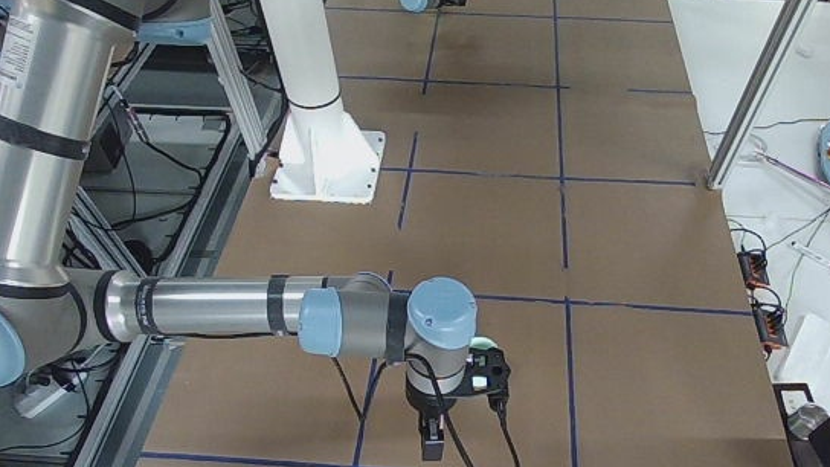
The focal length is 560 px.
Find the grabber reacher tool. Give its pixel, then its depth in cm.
(797, 171), 163.6 cm
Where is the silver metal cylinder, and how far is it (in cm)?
(806, 418), 109.8 cm
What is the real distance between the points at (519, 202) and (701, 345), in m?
0.549
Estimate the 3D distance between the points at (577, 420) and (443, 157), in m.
0.803
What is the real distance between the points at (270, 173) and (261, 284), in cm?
82.7
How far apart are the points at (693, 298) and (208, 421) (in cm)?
103.8
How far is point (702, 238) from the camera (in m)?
1.346
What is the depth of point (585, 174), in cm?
147.4
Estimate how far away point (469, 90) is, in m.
1.692
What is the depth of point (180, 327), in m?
0.727
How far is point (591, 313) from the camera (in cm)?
122.2
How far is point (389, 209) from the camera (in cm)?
139.7
